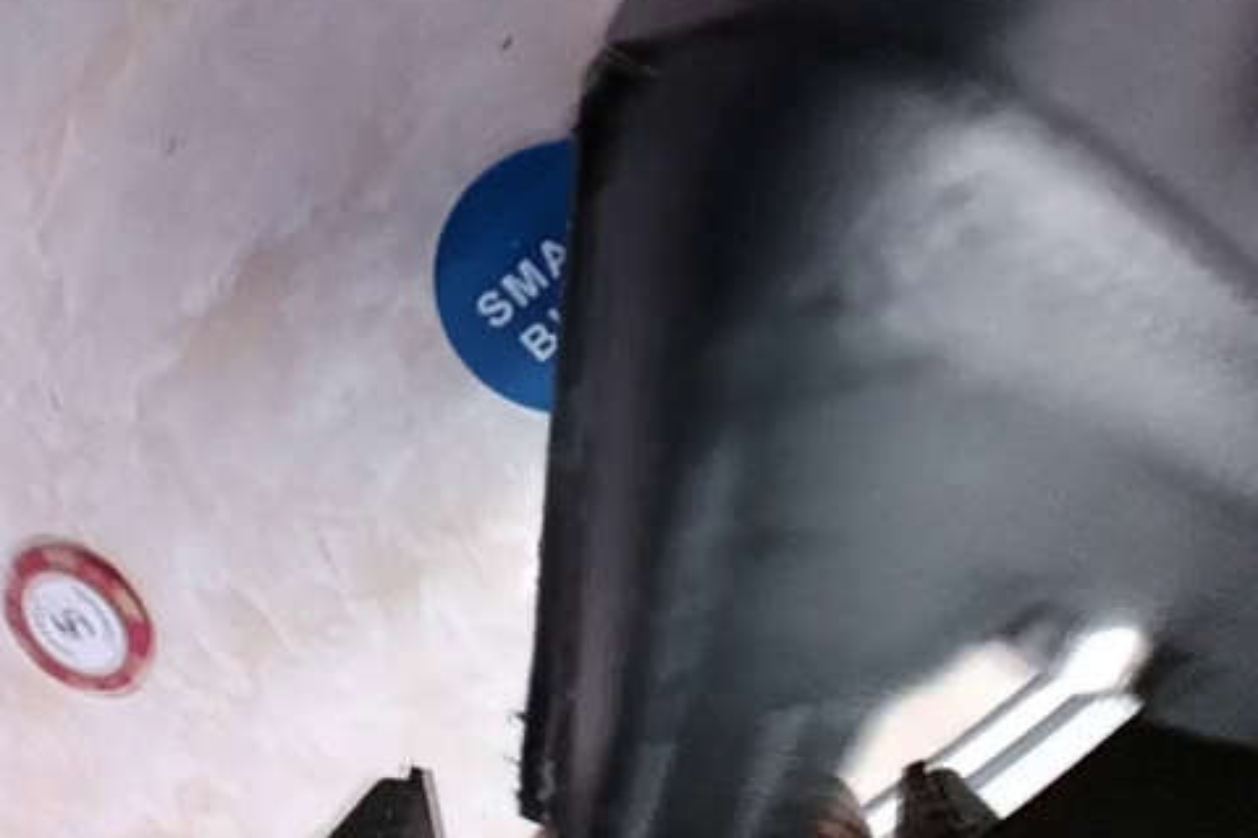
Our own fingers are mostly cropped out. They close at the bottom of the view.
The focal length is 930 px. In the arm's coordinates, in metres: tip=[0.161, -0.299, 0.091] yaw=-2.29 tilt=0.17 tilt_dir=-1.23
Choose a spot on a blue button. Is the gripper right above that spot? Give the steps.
Blue button: at (501, 252)
Where the gripper would land: (621, 492)
Offset right in the picture: about -0.019 m
Offset up in the picture: about 0.048 m
Picture right, in the arm's axes = (cos(yaw), sin(yaw)) = (cos(-2.29), sin(-2.29)) = (-0.659, -0.752)
Picture up, in the arm's axes = (-sin(yaw), cos(yaw)) = (0.752, -0.659)
Move = offset right * picture right + offset up * picture up = -0.019 * (-0.659, -0.752) + 0.048 * (0.752, -0.659) = (0.049, -0.017) m
Goal = tip + move = (0.161, -0.299) + (0.049, -0.017) = (0.210, -0.316) m
Length of the move = sqrt(0.049^2 + (-0.017)^2) = 0.052 m
Lined up (within 0.02 m)? 0.052 >= 0.02, so no
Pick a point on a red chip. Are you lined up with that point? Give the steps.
Red chip: at (77, 614)
Where the gripper would land: (621, 492)
Offset right in the picture: about -0.125 m
Offset up in the picture: about -0.027 m
Picture right, in the arm's axes = (cos(yaw), sin(yaw)) = (cos(-2.29), sin(-2.29)) = (-0.659, -0.752)
Picture up, in the arm's axes = (-sin(yaw), cos(yaw)) = (0.752, -0.659)
Move = offset right * picture right + offset up * picture up = -0.125 * (-0.659, -0.752) + (-0.027) * (0.752, -0.659) = (0.062, 0.112) m
Goal = tip + move = (0.161, -0.299) + (0.062, 0.112) = (0.223, -0.187) m
Length of the move = sqrt(0.062^2 + 0.112^2) = 0.128 m
Lined up (within 0.02 m)? 0.128 >= 0.02, so no
